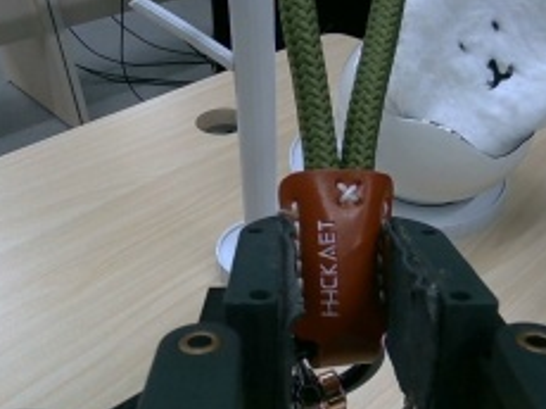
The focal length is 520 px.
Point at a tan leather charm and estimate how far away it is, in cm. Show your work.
Pixel: (335, 200)
Edges: (337, 170), (337, 365)
Size in the image = 365 - 170 = 195 px
Actual size: about 3.5 cm
Depth = focal length * actual size / size in the image = 520 * 3.5 / 195 = 9.3 cm
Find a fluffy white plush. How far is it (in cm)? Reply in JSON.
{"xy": [490, 58], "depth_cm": 31.6}
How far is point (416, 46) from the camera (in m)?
0.29
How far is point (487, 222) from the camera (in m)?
0.36
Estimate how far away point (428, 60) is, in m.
0.30
